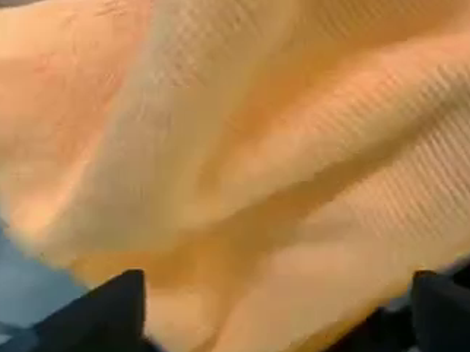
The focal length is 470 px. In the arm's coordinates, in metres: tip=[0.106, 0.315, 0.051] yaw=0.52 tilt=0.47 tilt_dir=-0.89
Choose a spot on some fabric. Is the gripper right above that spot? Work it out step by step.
Fabric: pixel (270, 123)
Spot straight below the gripper: (276, 204)
Gap right in the image ~ -0.002 m
Gap up in the image ~ 0.024 m
Image right, in the arm's axes = (cos(yaw), sin(yaw)) = (cos(0.52), sin(0.52)) = (0.868, 0.497)
Image up, in the arm's axes = (-sin(yaw), cos(yaw)) = (-0.497, 0.868)
Move = gap right * image right + gap up * image up = -0.002 * (0.868, 0.497) + 0.024 * (-0.497, 0.868) = (-0.014, 0.020) m
Target = tip + move = (0.106, 0.315) + (-0.014, 0.020) = (0.092, 0.335) m
Distance to move = sqrt((-0.014)**2 + 0.020**2) = 0.024 m
Lined up (within 0.02 m)? 0.024 >= 0.02, so no
